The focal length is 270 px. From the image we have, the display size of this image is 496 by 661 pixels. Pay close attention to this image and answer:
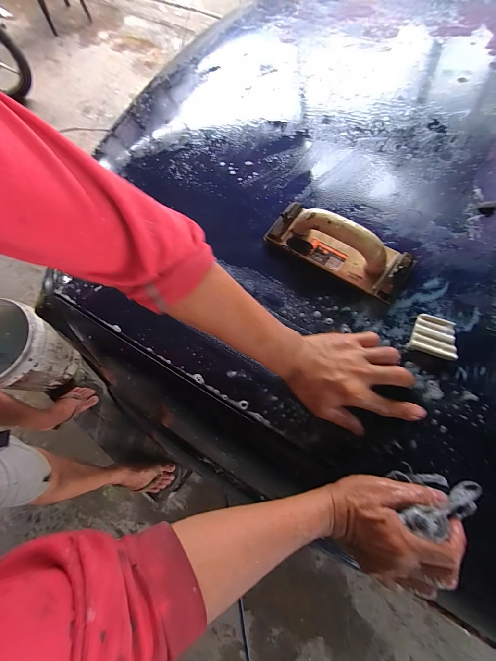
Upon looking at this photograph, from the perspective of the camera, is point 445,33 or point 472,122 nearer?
point 472,122

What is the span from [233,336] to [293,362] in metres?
0.08

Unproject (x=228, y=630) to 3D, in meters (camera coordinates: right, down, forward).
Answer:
(-0.101, 1.510, 1.383)

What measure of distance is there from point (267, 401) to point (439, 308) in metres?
0.29

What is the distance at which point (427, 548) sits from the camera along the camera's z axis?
0.27 meters

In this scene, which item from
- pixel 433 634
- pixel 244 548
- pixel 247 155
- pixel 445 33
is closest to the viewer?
pixel 244 548

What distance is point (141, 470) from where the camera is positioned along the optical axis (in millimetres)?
1001

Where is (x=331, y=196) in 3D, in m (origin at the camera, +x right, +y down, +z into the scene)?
(0.151, -0.241, 0.495)

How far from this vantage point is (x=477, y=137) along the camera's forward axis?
0.51 metres

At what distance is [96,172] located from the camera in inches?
8.70

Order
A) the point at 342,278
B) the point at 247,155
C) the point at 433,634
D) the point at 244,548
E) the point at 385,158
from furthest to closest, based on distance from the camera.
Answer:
the point at 433,634, the point at 247,155, the point at 385,158, the point at 342,278, the point at 244,548

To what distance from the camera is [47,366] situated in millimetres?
1017

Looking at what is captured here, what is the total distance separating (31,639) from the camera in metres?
0.17

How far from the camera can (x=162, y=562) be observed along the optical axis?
9.20 inches

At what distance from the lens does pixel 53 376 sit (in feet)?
3.54

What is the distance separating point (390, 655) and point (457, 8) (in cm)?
259.1

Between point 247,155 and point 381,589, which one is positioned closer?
point 247,155

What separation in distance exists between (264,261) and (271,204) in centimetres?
12.2

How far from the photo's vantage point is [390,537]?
0.28 meters

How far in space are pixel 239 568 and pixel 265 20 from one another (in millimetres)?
1244

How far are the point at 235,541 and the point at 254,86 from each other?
0.92 m

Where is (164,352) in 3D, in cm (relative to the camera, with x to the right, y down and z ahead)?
(-14.3, 3.8, 46.8)

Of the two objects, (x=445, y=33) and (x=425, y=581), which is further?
(x=445, y=33)
